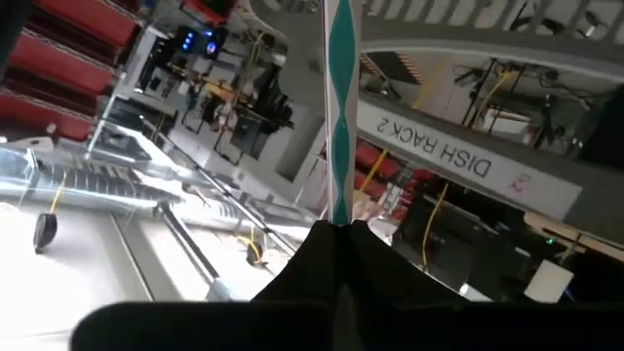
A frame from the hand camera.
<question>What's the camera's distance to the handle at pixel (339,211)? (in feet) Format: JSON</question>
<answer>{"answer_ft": 0.3}</answer>
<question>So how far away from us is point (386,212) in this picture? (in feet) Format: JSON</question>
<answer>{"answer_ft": 13.1}</answer>
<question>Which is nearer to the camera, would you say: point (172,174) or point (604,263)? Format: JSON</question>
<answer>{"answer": "point (604,263)"}</answer>
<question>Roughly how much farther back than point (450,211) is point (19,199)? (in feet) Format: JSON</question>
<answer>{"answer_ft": 3.3}</answer>
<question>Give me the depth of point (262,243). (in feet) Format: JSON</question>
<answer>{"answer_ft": 15.7}</answer>
